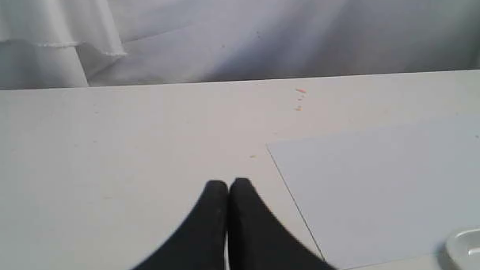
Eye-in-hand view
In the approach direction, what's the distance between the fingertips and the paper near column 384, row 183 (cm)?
28.3
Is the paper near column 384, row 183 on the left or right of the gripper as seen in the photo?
right
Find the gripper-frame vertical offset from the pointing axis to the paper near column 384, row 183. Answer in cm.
down: 14.9
